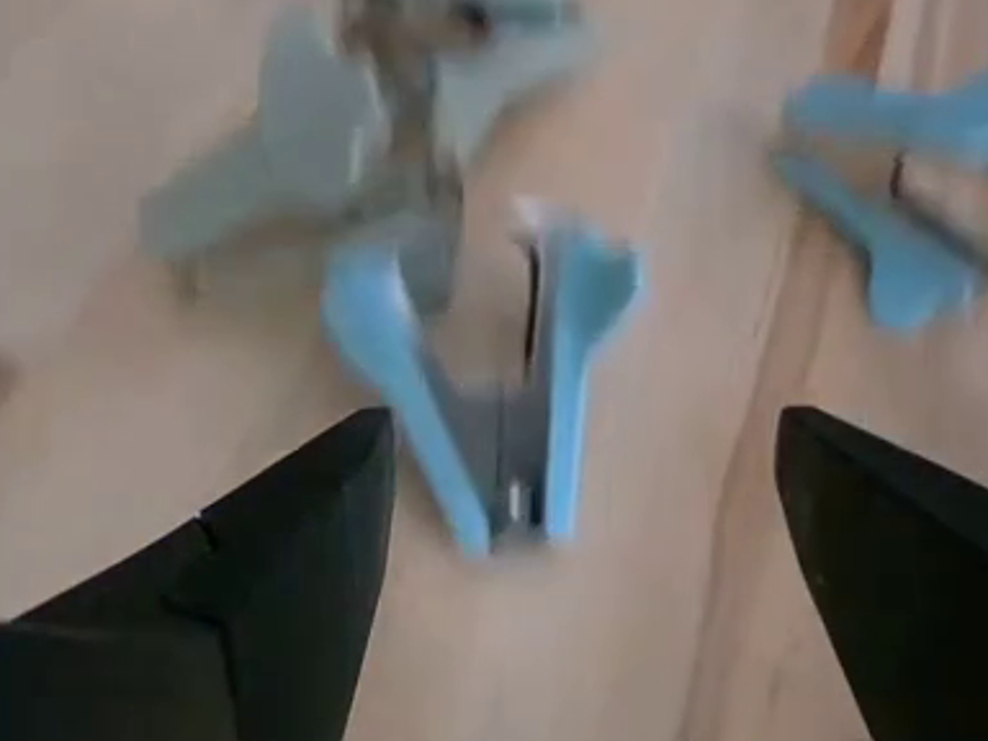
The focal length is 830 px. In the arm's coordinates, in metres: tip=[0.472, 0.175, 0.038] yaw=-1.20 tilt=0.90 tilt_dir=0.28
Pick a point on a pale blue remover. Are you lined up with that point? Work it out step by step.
Pale blue remover: pixel (505, 400)
Spot straight below the gripper: (563, 503)
Error right in the image: about -0.010 m
Error up in the image: about 0.016 m
Image right, in the arm's axes = (cos(yaw), sin(yaw)) = (cos(-1.20), sin(-1.20)) = (0.362, -0.932)
Image up, in the arm's axes = (-sin(yaw), cos(yaw)) = (0.932, 0.362)
Move = error right * image right + error up * image up = -0.010 * (0.362, -0.932) + 0.016 * (0.932, 0.362) = (0.011, 0.015) m
New position = tip + move = (0.472, 0.175) + (0.011, 0.015) = (0.483, 0.190) m
Distance to move = sqrt(0.011^2 + 0.015^2) = 0.019 m
Lined up (within 0.02 m)? 0.019 < 0.02, so yes
